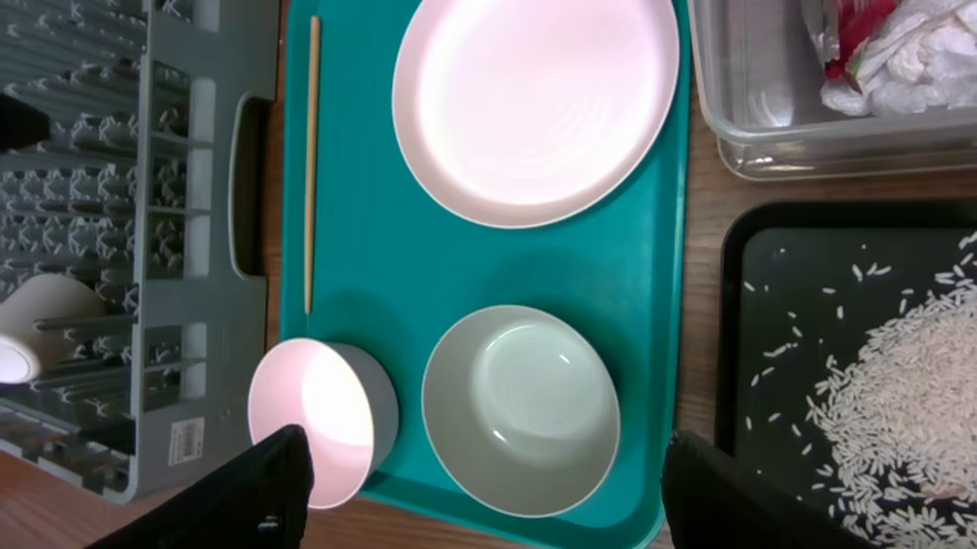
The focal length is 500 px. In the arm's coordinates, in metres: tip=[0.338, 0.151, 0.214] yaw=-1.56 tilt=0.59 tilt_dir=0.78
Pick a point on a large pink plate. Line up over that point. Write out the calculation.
Large pink plate: pixel (535, 78)
Spot straight below the gripper: (639, 326)
Error right in the image: about -0.066 m
Error up in the image: about 0.156 m
Image right, in the arm's axes = (cos(yaw), sin(yaw)) = (cos(-1.56), sin(-1.56)) = (0.011, -1.000)
Image up, in the arm's axes = (-sin(yaw), cos(yaw)) = (1.000, 0.011)
Move = error right * image right + error up * image up = -0.066 * (0.011, -1.000) + 0.156 * (1.000, 0.011) = (0.155, 0.068) m
New position = tip + move = (0.338, 0.151) + (0.155, 0.068) = (0.493, 0.219) m
Distance to move = sqrt(0.155^2 + 0.068^2) = 0.169 m
Already lined up (within 0.02 m)? 0.169 >= 0.02, so no
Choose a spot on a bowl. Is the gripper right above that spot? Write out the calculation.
Bowl: pixel (521, 397)
Spot straight below the gripper: (639, 326)
Error right in the image: about -0.072 m
Error up in the image: about -0.049 m
Image right, in the arm's axes = (cos(yaw), sin(yaw)) = (cos(-1.56), sin(-1.56)) = (0.011, -1.000)
Image up, in the arm's axes = (-sin(yaw), cos(yaw)) = (1.000, 0.011)
Move = error right * image right + error up * image up = -0.072 * (0.011, -1.000) + (-0.049) * (1.000, 0.011) = (-0.050, 0.071) m
New position = tip + move = (0.338, 0.151) + (-0.050, 0.071) = (0.288, 0.222) m
Distance to move = sqrt((-0.050)^2 + 0.071^2) = 0.087 m
Lined up (within 0.02 m)? 0.087 >= 0.02, so no
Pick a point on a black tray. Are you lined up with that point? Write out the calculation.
Black tray: pixel (904, 235)
Spot straight below the gripper: (639, 326)
Error right in the image: about 0.125 m
Error up in the image: about 0.053 m
Image right, in the arm's axes = (cos(yaw), sin(yaw)) = (cos(-1.56), sin(-1.56)) = (0.011, -1.000)
Image up, in the arm's axes = (-sin(yaw), cos(yaw)) = (1.000, 0.011)
Move = error right * image right + error up * image up = 0.125 * (0.011, -1.000) + 0.053 * (1.000, 0.011) = (0.054, -0.124) m
New position = tip + move = (0.338, 0.151) + (0.054, -0.124) = (0.392, 0.027) m
Distance to move = sqrt(0.054^2 + (-0.124)^2) = 0.135 m
Lined up (within 0.02 m)? 0.135 >= 0.02, so no
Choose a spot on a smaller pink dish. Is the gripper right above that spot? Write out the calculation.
Smaller pink dish: pixel (321, 382)
Spot straight below the gripper: (639, 326)
Error right in the image: about -0.236 m
Error up in the image: about -0.056 m
Image right, in the arm's axes = (cos(yaw), sin(yaw)) = (cos(-1.56), sin(-1.56)) = (0.011, -1.000)
Image up, in the arm's axes = (-sin(yaw), cos(yaw)) = (1.000, 0.011)
Move = error right * image right + error up * image up = -0.236 * (0.011, -1.000) + (-0.056) * (1.000, 0.011) = (-0.059, 0.235) m
New position = tip + move = (0.338, 0.151) + (-0.059, 0.235) = (0.279, 0.386) m
Distance to move = sqrt((-0.059)^2 + 0.235^2) = 0.242 m
Lined up (within 0.02 m)? 0.242 >= 0.02, so no
